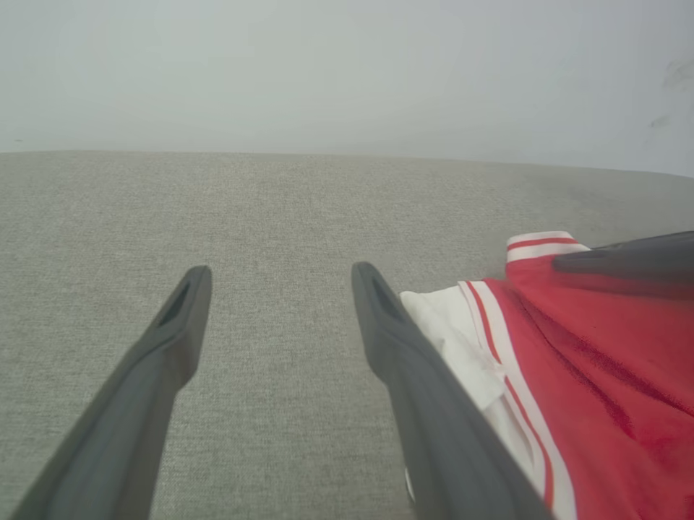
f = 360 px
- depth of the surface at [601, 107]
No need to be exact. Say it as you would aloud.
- Six hundred forty-nine millimetres.
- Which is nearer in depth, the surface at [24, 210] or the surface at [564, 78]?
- The surface at [24, 210].
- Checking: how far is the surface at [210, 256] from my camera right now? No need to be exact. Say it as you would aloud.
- Two hundred forty-four millimetres.
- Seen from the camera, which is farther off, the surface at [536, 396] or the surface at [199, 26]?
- The surface at [199, 26].
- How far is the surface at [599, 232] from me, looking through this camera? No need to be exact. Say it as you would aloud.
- Three hundred forty-six millimetres.
